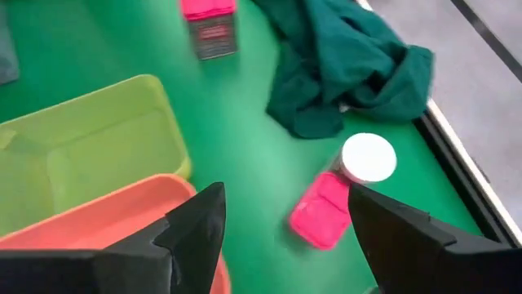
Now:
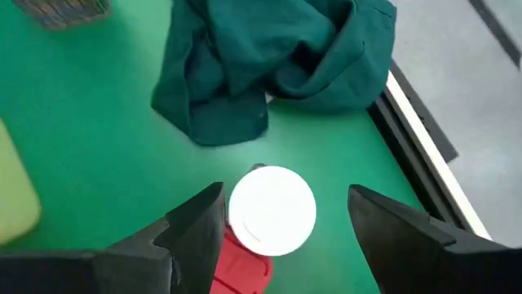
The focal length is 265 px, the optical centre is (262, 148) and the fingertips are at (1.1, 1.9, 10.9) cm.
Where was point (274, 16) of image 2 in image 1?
[358, 55]
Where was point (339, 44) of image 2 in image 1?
[398, 74]
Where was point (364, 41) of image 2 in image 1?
[413, 74]
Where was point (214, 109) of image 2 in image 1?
[308, 114]
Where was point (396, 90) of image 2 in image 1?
[435, 109]
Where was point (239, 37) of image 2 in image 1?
[335, 66]
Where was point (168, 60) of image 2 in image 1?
[279, 81]
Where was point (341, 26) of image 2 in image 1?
[399, 63]
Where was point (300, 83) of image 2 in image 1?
[371, 98]
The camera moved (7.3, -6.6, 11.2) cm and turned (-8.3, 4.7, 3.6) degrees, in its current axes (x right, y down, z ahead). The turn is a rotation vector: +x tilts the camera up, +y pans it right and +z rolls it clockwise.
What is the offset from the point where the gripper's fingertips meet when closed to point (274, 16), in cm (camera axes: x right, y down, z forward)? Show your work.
Same point in image 1: (358, 55)
Lens distortion: small
Without the rotation = (358, 55) rotated by (8.3, -4.7, -3.6) degrees = (332, 7)
Parallax in x = 332 - 274 = 58 px
Pixels from centre = 332 - 262 = 70 px
Depth = (focal length * move right - pixels from centre * move ahead) / parallax = (265 * 7.3 - 70 * 11.2) / 58 = (1934.5 - 784) / 58 = 1150.5 / 58 = 19.8 cm
Right of the camera = (x - centre x) * depth / focal length = (274 - 262) * 19.8 / 265 = 0.9 cm
Down from the camera = (y - centre y) * depth / focal length = (16 - 148) * 19.8 / 265 = -9.9 cm
Offset = (right, down, depth) - fingertips = (0.9, -9.9, 19.8) - (1.1, 1.9, 10.9) = (-0.2, -11.8, 8.9) cm
Between the fingers? no
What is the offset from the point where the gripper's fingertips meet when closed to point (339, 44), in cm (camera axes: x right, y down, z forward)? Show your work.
Same point in image 1: (398, 74)
Lens distortion: small
Without the rotation = (398, 74) rotated by (8.3, -4.7, -3.6) degrees = (372, 26)
Parallax in x = 372 - 339 = 33 px
Pixels from centre = 372 - 262 = 110 px
Depth = (focal length * move right - pixels from centre * move ahead) / parallax = (265 * 7.3 - 110 * 11.2) / 33 = (1934.5 - 1232) / 33 = 702.5 / 33 = 21.3 cm
Right of the camera = (x - centre x) * depth / focal length = (339 - 262) * 21.3 / 265 = 6.2 cm
Down from the camera = (y - centre y) * depth / focal length = (44 - 148) * 21.3 / 265 = -8.4 cm
Offset = (right, down, depth) - fingertips = (6.2, -8.4, 21.3) - (1.1, 1.9, 10.9) = (5.1, -10.3, 10.4) cm
Between the fingers? no
